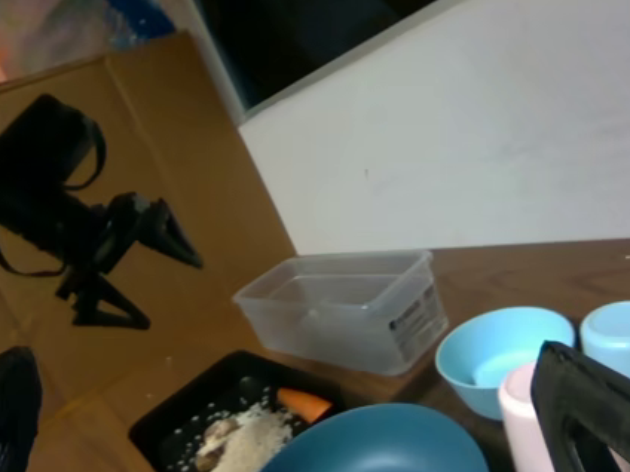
Only counting the approach direction, the small pale blue bowl @ [492, 345] is forward of the fingertip plane by 0.299 metres.
To line the gripper up with the small pale blue bowl @ [492, 345], it needs to move 0.196 metres to the right.
